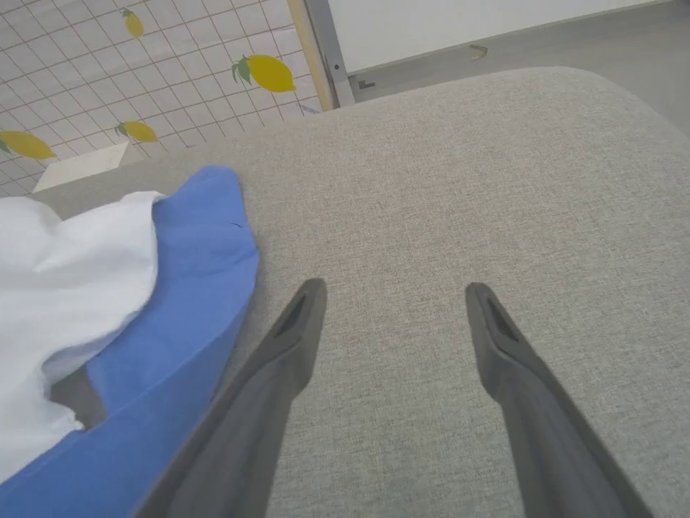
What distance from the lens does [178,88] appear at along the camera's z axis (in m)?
0.79

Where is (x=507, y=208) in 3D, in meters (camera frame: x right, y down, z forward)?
(0.111, -0.034, 0.231)

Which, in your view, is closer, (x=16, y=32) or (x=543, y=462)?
(x=543, y=462)

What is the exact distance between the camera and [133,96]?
791mm

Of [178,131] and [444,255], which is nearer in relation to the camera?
[444,255]

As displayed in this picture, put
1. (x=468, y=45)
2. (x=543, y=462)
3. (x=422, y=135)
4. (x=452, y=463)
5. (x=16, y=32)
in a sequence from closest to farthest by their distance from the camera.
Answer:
(x=543, y=462) < (x=452, y=463) < (x=422, y=135) < (x=16, y=32) < (x=468, y=45)

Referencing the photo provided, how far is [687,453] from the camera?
13.9 cm

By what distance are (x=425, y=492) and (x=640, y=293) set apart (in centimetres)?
15.8

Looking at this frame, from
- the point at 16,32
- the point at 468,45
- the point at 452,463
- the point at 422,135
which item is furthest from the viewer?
the point at 468,45

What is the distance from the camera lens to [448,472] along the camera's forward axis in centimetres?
15.7

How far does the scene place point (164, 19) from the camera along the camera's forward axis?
67.9cm

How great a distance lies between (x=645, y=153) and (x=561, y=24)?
1023 mm

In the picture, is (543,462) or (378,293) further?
(378,293)

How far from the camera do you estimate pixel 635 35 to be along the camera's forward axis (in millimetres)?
921

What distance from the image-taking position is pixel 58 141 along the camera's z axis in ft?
2.83

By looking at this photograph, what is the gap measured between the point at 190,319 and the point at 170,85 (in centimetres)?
73.9

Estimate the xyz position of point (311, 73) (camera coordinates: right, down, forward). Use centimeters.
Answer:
(-7.2, -40.4, 77.7)

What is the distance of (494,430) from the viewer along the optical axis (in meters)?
0.16

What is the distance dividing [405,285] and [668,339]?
0.14 m

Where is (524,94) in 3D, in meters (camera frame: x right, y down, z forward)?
(0.164, -0.151, 0.306)

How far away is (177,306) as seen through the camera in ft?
0.77

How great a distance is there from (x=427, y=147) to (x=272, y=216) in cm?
13.6
